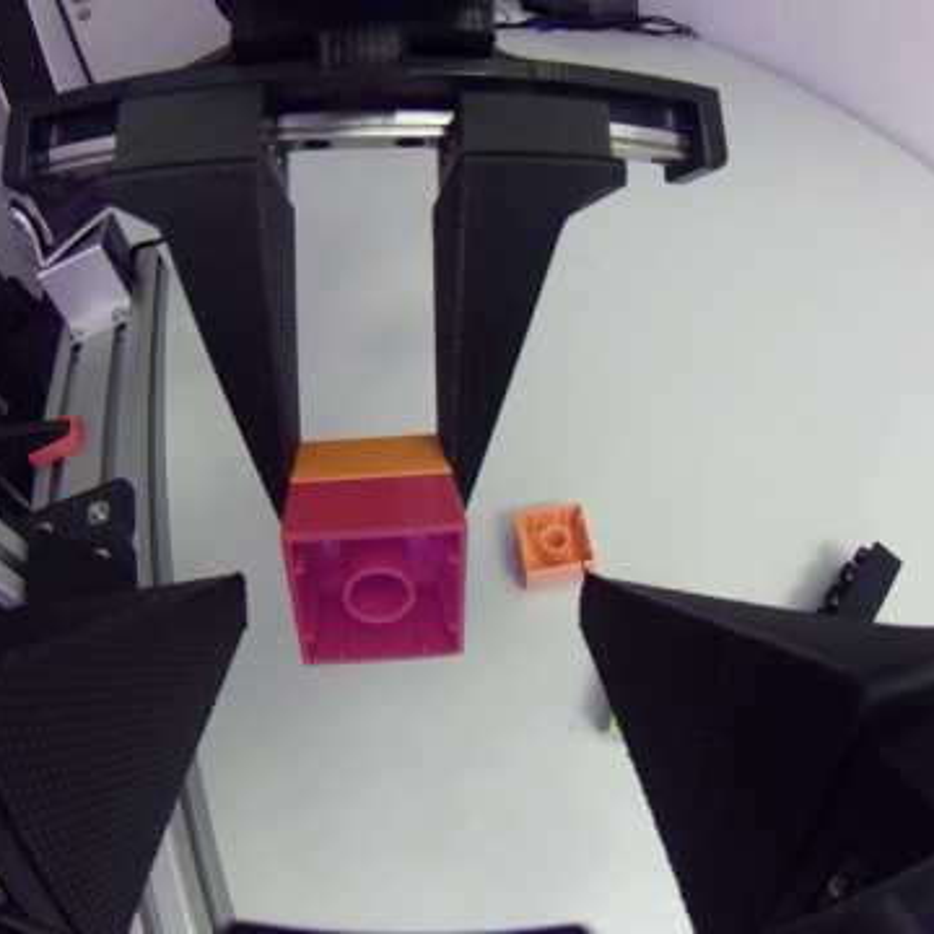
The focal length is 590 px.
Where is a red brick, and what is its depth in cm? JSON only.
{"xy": [374, 577], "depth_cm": 12.6}
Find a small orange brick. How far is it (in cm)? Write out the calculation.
Position in the image: (553, 540)
Endpoints: (518, 550), (590, 540)
Size in the image = sqrt((590 - 518)**2 + (550 - 540)**2) = 73 px
Physical size ~ 3.3 cm
Distance = focal length * physical size / size in the image = 590 * 3.3 / 73 = 26.7 cm
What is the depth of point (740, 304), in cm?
35.8
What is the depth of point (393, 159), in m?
0.556
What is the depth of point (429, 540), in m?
0.121
